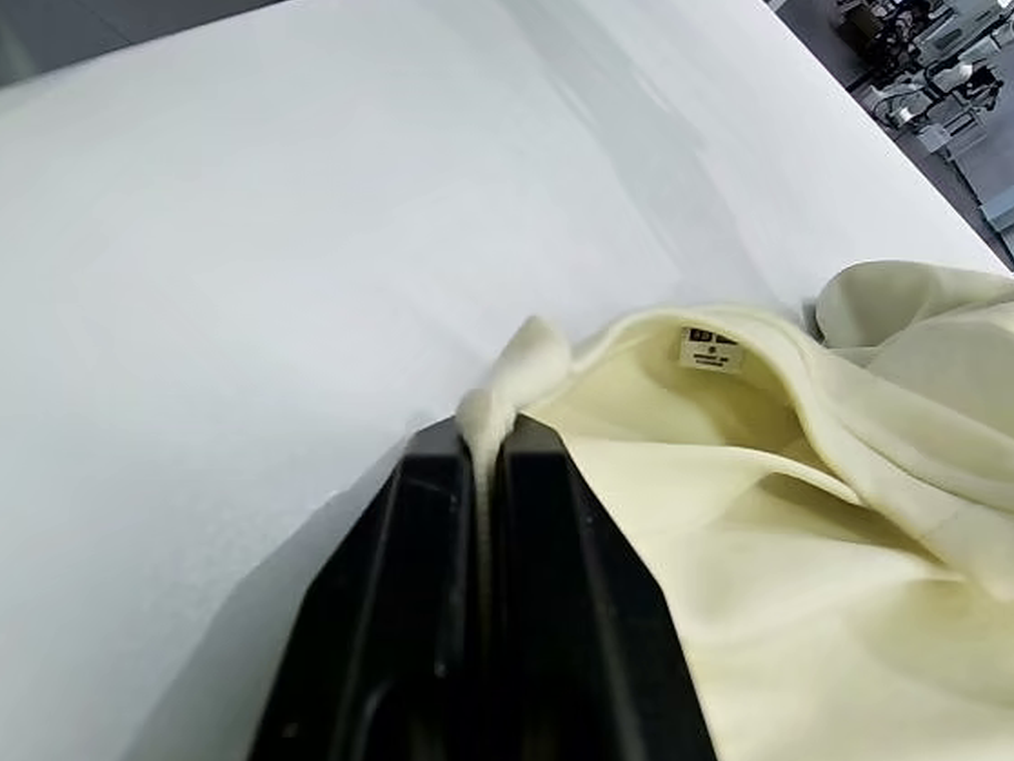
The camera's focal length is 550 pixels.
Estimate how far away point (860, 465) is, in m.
0.13
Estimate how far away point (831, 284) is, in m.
0.24
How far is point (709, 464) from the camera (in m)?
0.12
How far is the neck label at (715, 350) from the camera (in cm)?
12.9
